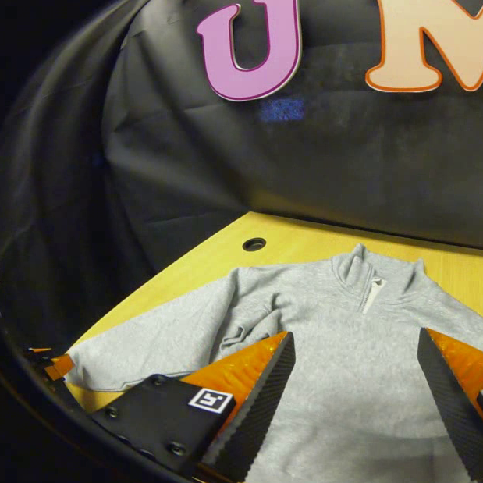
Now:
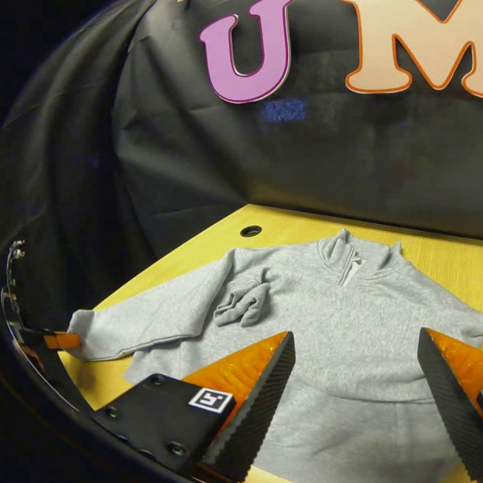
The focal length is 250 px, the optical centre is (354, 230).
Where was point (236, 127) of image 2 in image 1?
[236, 128]
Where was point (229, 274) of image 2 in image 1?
[233, 298]
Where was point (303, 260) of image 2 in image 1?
[317, 281]
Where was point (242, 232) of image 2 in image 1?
[244, 245]
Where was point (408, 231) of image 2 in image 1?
[427, 244]
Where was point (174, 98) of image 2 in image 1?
[168, 97]
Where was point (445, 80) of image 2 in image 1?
[478, 81]
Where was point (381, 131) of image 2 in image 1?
[400, 135]
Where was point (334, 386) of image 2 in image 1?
[368, 429]
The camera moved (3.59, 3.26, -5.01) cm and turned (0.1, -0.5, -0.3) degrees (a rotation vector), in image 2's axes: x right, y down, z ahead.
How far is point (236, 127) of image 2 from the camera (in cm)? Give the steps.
Match in image 1: (236, 128)
Lens distortion: too large to triangulate
Depth by eye: about 51.6 cm
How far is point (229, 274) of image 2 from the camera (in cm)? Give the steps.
Match in image 1: (233, 298)
Lens distortion: too large to triangulate
Depth by eye: about 41.9 cm
